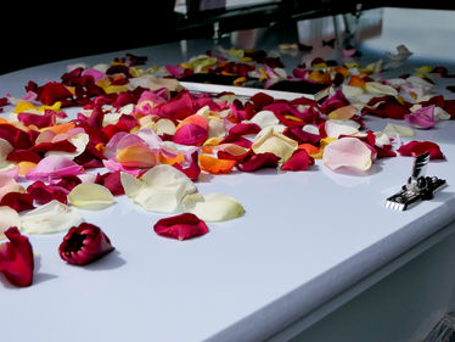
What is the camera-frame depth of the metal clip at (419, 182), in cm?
78.1
